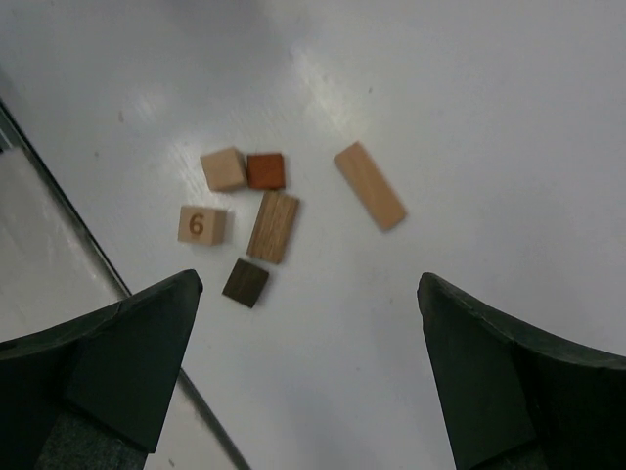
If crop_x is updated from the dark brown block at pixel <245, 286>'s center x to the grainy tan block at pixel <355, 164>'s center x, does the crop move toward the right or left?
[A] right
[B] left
[A]
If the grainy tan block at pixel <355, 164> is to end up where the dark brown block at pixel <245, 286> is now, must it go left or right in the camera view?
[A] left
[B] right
[A]
